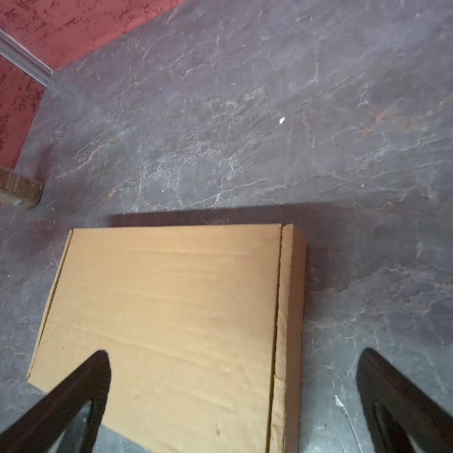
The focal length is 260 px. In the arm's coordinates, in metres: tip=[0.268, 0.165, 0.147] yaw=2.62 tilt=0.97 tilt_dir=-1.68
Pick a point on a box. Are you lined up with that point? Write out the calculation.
Box: pixel (180, 298)
Where the gripper would land if it went straight down: (311, 346)
Gap right in the image ≈ -0.090 m
Gap up in the image ≈ 0.035 m
Image right, in the arm's axes = (cos(yaw), sin(yaw)) = (cos(2.62), sin(2.62)) = (-0.867, 0.498)
Image up, in the arm's axes = (-sin(yaw), cos(yaw)) = (-0.498, -0.867)
Move = gap right × image right + gap up × image up = -0.090 × (-0.867, 0.498) + 0.035 × (-0.498, -0.867) = (0.061, -0.075) m
New position = tip + move = (0.268, 0.165) + (0.061, -0.075) = (0.329, 0.090) m
Distance to move = √(0.061² + (-0.075)²) = 0.097 m
Lined up (within 0.02 m)? 0.097 ≥ 0.02, so no
